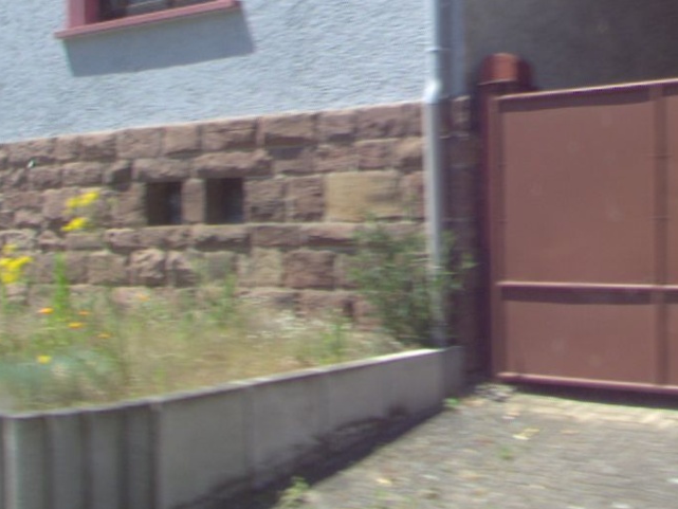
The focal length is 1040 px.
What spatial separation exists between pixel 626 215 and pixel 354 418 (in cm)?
177

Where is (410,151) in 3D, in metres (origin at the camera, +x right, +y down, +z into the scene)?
(0.44, -0.59, 6.30)

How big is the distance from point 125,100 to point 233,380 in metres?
3.55

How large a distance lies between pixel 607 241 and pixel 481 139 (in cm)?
108

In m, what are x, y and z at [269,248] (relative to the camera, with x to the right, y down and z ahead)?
(-0.44, -0.04, 7.16)

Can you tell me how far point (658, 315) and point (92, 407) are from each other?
2.80 meters

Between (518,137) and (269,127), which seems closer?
(518,137)

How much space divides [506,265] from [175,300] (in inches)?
108

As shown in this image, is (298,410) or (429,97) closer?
(298,410)

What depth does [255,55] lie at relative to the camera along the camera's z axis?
23.8 ft

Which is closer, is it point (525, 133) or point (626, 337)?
point (626, 337)

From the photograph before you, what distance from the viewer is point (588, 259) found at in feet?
18.4

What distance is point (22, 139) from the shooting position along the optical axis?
9067 mm

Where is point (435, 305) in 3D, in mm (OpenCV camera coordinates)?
(563, 281, 6001)

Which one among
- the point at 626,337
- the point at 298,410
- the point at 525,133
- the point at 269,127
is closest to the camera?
the point at 298,410

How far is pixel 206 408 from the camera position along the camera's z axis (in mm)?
4605

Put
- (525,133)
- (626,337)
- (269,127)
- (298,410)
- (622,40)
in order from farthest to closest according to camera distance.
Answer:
(622,40) > (269,127) > (525,133) > (626,337) > (298,410)

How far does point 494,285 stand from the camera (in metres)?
6.09

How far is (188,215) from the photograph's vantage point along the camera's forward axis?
301 inches

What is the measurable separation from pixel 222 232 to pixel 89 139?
162 centimetres

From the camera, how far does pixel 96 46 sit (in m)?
8.34

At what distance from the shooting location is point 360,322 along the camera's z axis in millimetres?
6607

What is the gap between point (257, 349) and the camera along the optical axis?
19.3 feet
